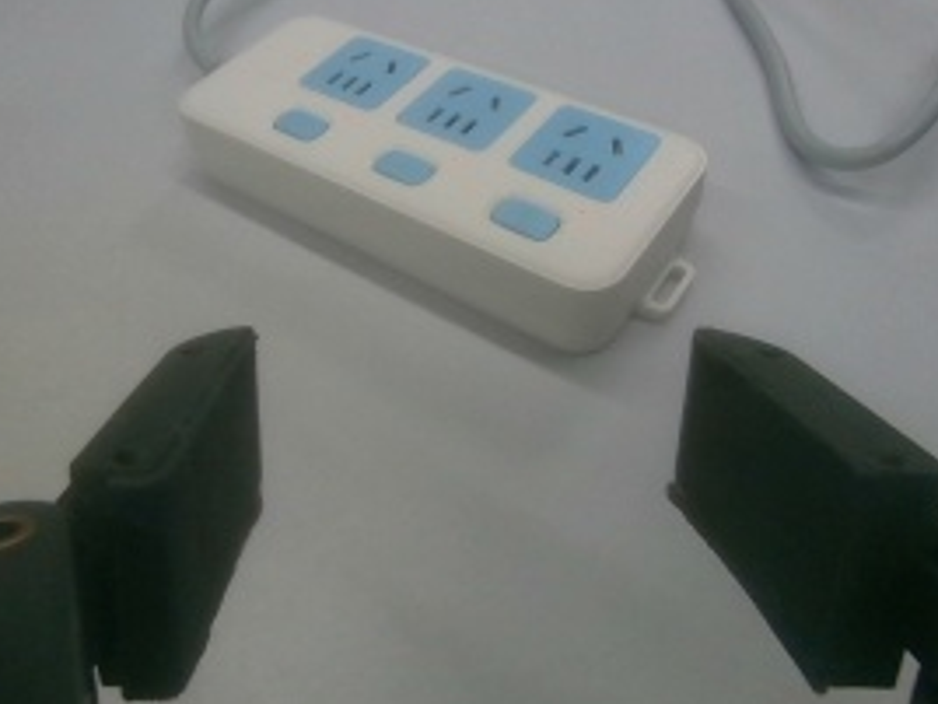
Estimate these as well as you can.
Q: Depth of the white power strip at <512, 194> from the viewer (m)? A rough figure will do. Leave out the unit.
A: 0.22
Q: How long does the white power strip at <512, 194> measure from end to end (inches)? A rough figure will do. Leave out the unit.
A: 7
